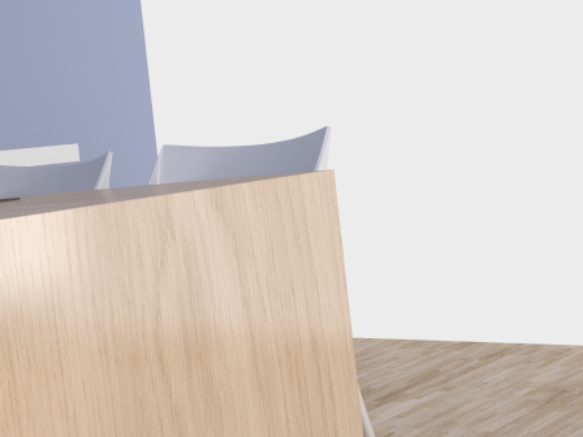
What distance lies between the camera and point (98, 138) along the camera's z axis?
4676 millimetres

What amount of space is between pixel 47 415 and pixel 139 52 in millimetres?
3636

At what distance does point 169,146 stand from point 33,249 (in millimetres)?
1077

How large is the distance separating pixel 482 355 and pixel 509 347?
0.14m

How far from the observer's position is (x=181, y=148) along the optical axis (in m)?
2.45

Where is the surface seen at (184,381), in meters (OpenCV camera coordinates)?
(-0.15, 0.22, 1.60)

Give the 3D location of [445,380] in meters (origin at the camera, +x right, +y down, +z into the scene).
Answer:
(0.46, 0.49, 3.59)

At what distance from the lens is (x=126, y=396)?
1.51 m

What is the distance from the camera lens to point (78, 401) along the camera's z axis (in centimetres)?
144

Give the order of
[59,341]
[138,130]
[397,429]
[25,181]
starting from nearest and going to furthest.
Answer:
[59,341] < [25,181] < [397,429] < [138,130]

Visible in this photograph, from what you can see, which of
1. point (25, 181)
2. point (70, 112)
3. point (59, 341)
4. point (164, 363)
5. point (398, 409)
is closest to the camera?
point (59, 341)

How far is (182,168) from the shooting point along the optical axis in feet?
8.00

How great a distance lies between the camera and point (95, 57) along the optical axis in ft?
15.4

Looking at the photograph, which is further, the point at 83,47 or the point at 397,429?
the point at 83,47

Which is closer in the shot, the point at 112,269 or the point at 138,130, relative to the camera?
the point at 112,269

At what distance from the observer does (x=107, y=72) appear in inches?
186

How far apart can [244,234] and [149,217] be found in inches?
8.0

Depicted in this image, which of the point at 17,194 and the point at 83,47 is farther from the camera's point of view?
the point at 83,47

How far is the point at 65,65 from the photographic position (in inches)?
179

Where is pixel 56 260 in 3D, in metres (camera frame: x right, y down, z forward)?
(-0.29, 0.05, 1.42)

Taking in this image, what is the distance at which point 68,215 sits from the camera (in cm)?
144

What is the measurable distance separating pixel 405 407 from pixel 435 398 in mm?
119

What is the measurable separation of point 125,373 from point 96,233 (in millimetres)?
189
